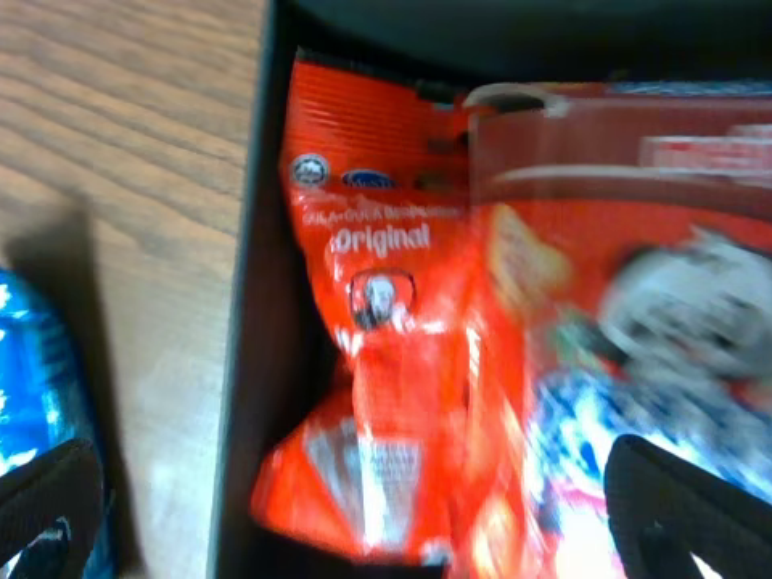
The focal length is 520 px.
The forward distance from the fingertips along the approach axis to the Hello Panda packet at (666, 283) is 28 millimetres.
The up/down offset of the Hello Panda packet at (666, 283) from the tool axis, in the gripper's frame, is 26 millimetres up.
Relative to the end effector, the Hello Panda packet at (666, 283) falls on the right.
